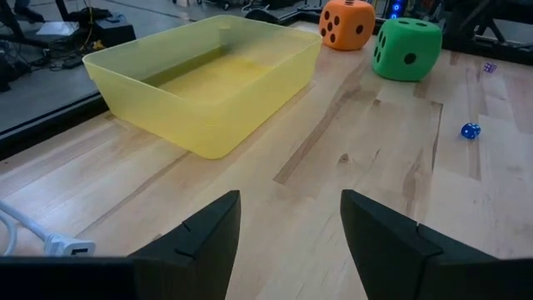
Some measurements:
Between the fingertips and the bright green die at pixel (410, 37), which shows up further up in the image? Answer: The bright green die at pixel (410, 37).
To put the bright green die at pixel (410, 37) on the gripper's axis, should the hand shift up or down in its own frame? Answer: Up.
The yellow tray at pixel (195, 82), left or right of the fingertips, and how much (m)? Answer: Left 0.120 m.
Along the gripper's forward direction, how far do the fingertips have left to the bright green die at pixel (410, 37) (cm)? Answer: 32.7 cm.
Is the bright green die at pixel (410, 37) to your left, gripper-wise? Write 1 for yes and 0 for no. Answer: 0
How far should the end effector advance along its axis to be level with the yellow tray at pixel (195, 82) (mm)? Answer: 311 mm.
